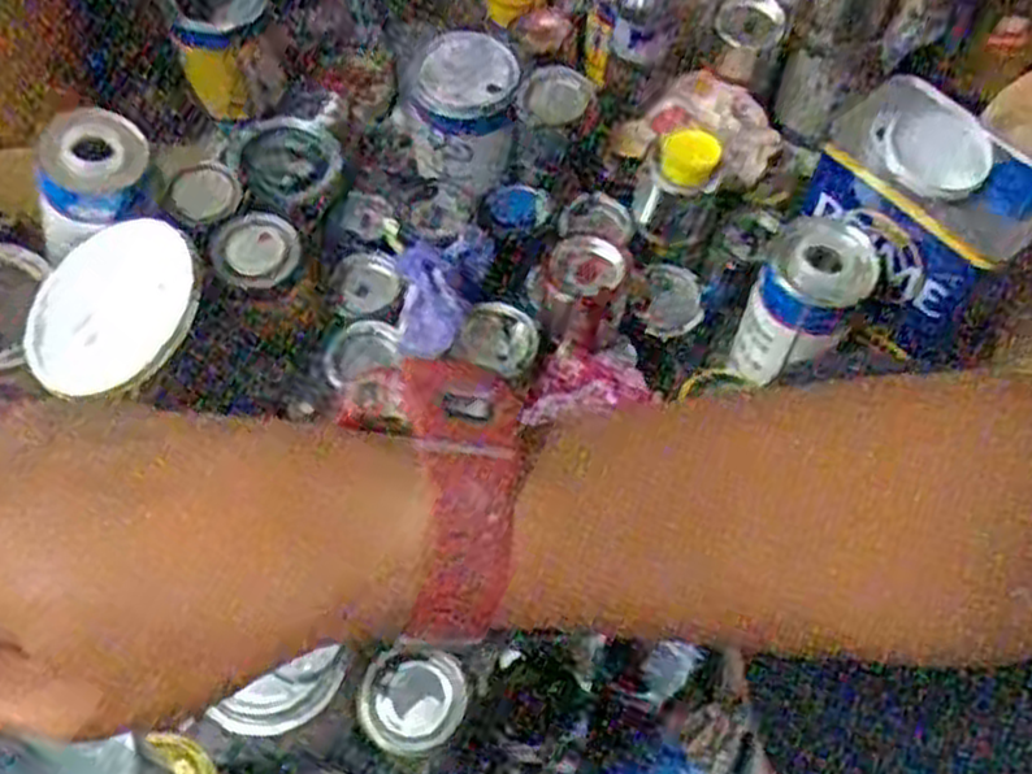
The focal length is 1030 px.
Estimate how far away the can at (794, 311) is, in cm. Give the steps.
Opposite edges: (843, 221), (760, 386)
True span ≈ 15.0 cm
Span in pixels = √((843 − 760)² + (386 − 221)²) = 185 px
Depth = focal length × true span / span in pixels = 1030 × 15.0 / 185 = 83.5 cm
